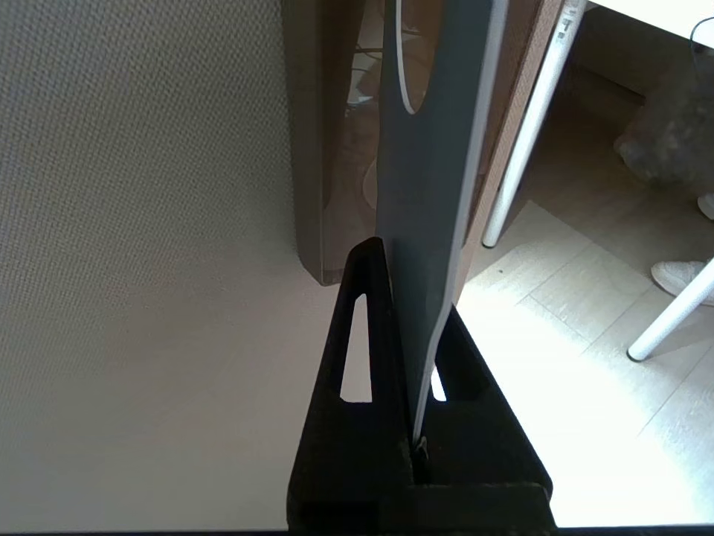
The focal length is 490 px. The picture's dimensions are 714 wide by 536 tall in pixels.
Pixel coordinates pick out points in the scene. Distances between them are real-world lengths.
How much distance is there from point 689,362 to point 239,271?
1.364 meters

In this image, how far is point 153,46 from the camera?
12.7cm

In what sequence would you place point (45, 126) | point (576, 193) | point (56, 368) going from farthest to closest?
point (576, 193) > point (56, 368) > point (45, 126)

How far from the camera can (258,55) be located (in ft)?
0.466

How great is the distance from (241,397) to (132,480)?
0.106m

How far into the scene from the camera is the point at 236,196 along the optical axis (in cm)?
17.6

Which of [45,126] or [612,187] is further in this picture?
[612,187]

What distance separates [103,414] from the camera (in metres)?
0.244

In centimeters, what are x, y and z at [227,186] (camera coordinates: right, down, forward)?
(-4.6, -2.9, 17.1)

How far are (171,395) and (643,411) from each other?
119.7 cm

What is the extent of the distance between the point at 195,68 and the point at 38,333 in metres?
0.123

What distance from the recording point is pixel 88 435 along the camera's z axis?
252 mm

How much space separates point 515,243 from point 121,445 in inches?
52.10

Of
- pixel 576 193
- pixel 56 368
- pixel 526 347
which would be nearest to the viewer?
pixel 56 368

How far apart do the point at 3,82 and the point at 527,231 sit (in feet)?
4.885

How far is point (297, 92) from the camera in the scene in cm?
15.1

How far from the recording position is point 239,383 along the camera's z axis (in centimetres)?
27.6

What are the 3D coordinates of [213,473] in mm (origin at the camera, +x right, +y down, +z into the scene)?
(-109, 157, 363)

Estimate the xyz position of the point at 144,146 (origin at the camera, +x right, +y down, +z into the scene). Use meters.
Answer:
(-0.065, -0.037, 0.147)

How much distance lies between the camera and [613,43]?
200.7cm

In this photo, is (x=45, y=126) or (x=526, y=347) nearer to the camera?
(x=45, y=126)

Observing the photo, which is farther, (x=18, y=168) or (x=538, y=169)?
(x=538, y=169)

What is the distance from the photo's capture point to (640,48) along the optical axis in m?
1.921
